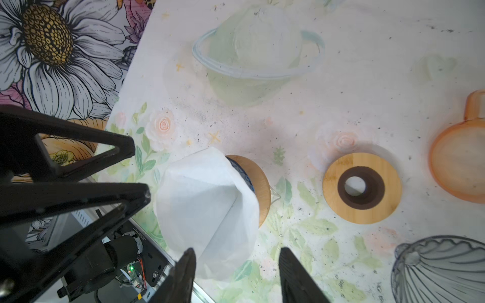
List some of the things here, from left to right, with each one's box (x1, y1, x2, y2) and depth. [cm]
- white paper coffee filter: [154, 147, 259, 280]; 19.7 cm
- round wooden stand: [323, 153, 402, 224]; 24.4 cm

